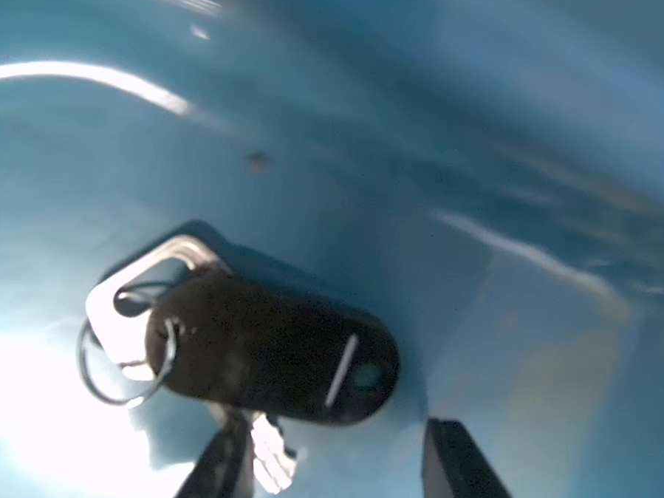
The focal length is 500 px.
Can you tell how far the black-tagged key is from the camera? Report lengths in metres. Tell me briefly.
=> I'd estimate 0.092 m.
For my lab report, what is the width of the black-tagged key? Report lengths in metres. Tell me briefly.
=> About 0.021 m.
So how long's the black-tagged key? Report lengths in metres. Tell me briefly.
=> I make the black-tagged key about 0.049 m.
